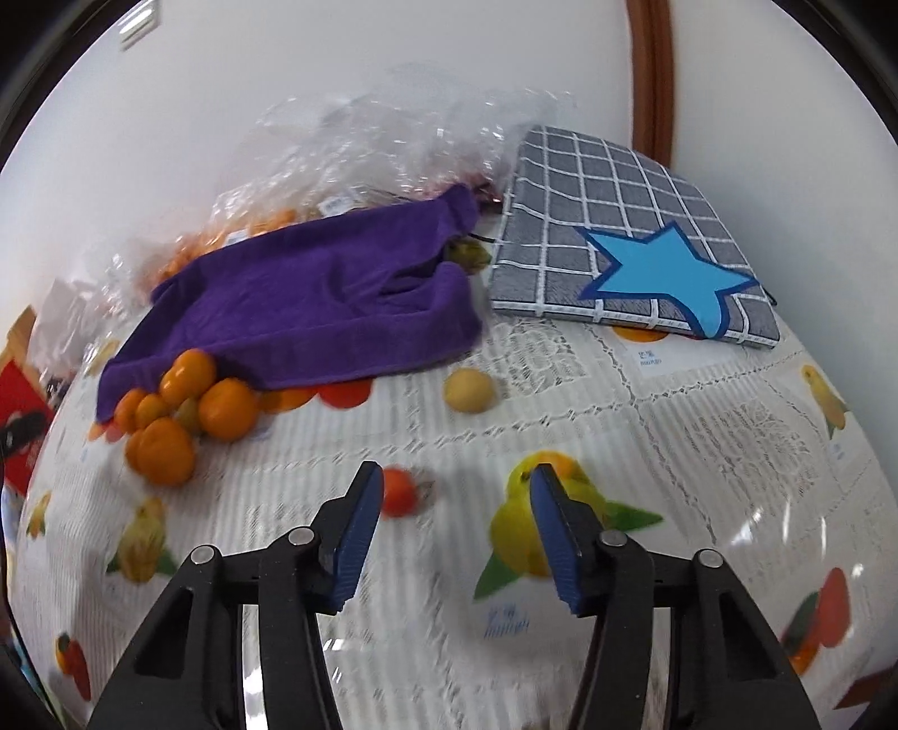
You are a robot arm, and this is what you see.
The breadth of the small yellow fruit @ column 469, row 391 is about 2.7cm.
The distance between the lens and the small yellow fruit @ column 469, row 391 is 17.5cm.
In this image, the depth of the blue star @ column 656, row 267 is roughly 22.9cm.
